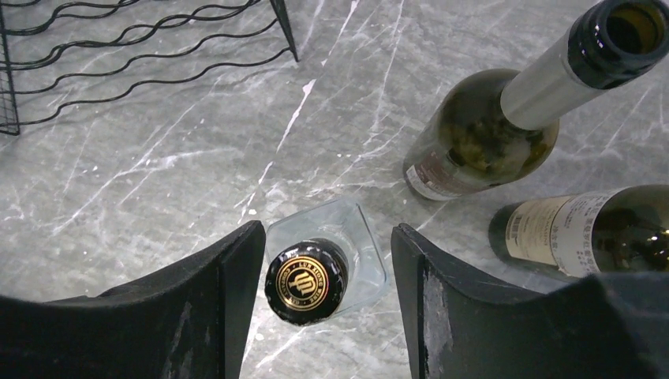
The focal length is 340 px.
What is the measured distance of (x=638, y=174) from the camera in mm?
389

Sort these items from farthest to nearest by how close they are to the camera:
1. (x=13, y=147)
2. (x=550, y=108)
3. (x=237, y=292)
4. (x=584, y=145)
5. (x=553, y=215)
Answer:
(x=13, y=147) → (x=584, y=145) → (x=553, y=215) → (x=550, y=108) → (x=237, y=292)

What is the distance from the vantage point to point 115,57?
17.04 inches

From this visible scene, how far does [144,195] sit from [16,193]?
0.165 meters

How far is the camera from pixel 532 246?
0.289m

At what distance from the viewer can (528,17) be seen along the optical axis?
1.362 ft

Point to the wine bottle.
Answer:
[306,282]

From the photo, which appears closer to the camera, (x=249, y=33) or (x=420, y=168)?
(x=420, y=168)

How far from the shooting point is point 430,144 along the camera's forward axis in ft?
0.813

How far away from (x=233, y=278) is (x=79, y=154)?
17.13 inches

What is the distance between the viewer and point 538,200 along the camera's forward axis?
313 millimetres

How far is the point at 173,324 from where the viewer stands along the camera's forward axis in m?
0.069

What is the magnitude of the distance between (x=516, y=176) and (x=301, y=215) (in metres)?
0.246

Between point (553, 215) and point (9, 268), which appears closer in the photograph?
point (553, 215)

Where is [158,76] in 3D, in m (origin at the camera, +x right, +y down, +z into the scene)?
(-0.230, -0.140, 0.427)

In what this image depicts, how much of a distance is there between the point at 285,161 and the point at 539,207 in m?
0.269

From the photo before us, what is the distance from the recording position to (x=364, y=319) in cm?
38.5

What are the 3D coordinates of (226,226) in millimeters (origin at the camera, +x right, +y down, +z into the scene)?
(-134, 45, 403)
